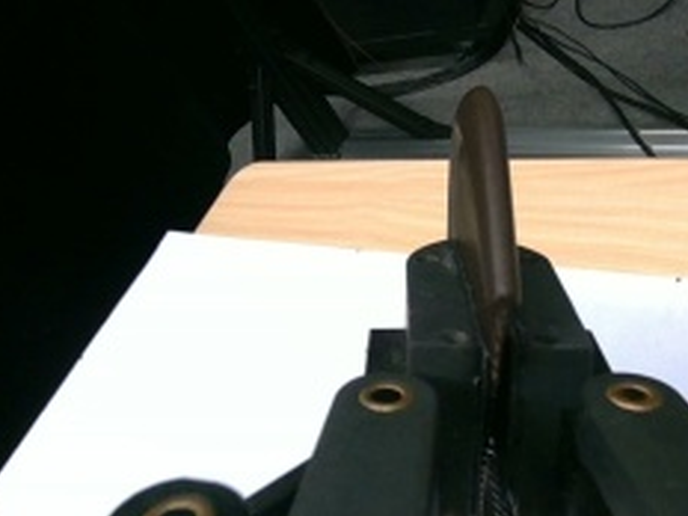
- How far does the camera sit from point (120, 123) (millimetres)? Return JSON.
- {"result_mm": 1373}
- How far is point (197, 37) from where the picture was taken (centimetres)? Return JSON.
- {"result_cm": 147.1}
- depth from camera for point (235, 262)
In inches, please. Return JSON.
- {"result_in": 18.9}
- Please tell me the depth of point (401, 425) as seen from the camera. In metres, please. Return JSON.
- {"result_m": 0.066}
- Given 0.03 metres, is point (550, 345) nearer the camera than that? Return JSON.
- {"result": false}
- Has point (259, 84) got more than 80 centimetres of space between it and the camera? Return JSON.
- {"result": true}
